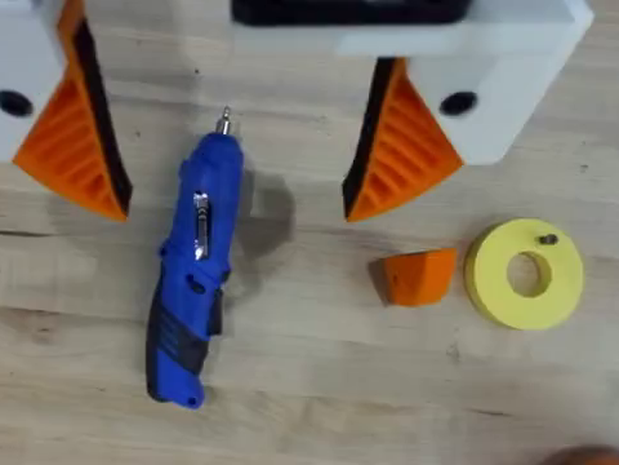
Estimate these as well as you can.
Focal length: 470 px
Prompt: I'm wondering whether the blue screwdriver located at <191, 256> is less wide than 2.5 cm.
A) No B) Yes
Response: A)

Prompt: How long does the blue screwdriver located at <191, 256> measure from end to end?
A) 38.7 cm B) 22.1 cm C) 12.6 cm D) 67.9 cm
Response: B)

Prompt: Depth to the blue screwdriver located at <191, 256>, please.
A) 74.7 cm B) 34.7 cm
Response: B)

